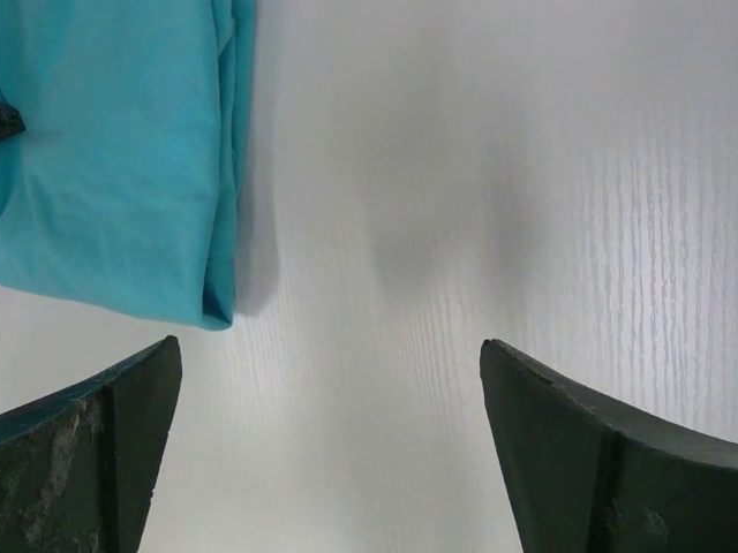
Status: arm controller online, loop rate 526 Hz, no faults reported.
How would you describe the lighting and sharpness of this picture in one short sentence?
The lighting is soft and even with faint shadows, and the image is a little soft but clear enough to make things out.
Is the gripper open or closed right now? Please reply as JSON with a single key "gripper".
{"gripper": "open"}
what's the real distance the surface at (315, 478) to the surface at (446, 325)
about 0.124 m
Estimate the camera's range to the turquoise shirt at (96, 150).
about 0.270 m
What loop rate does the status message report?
526 Hz
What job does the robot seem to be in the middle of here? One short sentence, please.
It seems to be handling or folding a piece of fabric on a flat surface.
